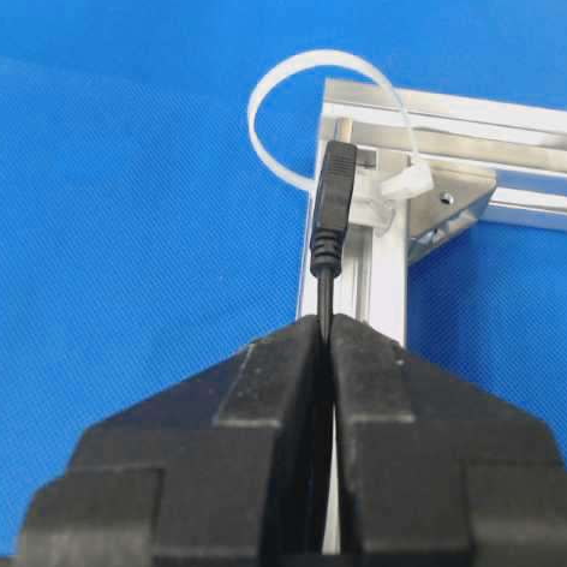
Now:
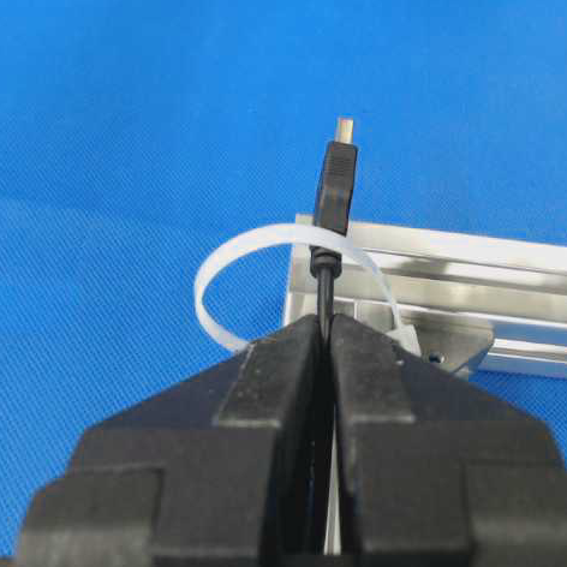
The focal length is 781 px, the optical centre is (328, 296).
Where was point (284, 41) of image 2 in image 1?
out of view
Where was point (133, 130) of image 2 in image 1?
[179, 15]
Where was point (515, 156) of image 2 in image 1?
[525, 46]
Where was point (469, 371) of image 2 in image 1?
[471, 218]
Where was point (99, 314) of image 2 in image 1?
[153, 167]
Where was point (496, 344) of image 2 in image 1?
[499, 194]
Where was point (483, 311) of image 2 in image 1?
[489, 160]
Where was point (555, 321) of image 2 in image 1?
[553, 170]
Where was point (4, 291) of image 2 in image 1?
[71, 146]
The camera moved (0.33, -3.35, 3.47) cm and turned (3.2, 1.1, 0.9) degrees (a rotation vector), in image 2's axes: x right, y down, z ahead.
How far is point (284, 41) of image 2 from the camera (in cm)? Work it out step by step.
Match in image 1: out of view, so can't triangulate
Estimated depth ~ 32.0 cm
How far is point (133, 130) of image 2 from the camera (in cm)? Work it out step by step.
Match in image 1: (179, 15)
Lens distortion: small
Corrected for the turn = (179, 15) rotated by (-3.2, -1.1, -0.9) degrees = (162, 65)
Disparity in y = 65 - 130 = -65 px
Pixels from centre = 65 - 296 = -231 px
Depth = (focal length * move down - pixels from centre * move ahead) / disparity = (781 * (-3.35) - (-231) * 3.47) / (-65) = (-2616.35 - (-801.57)) / (-65) = -1814.78 / (-65) = 27.9 cm
